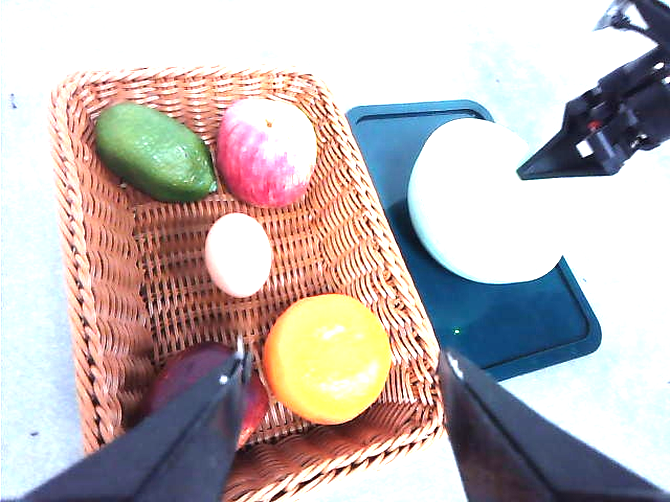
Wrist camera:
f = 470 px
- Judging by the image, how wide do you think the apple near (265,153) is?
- 6.9 centimeters
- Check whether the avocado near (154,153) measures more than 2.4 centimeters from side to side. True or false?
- true
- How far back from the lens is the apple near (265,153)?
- 31.3 centimeters
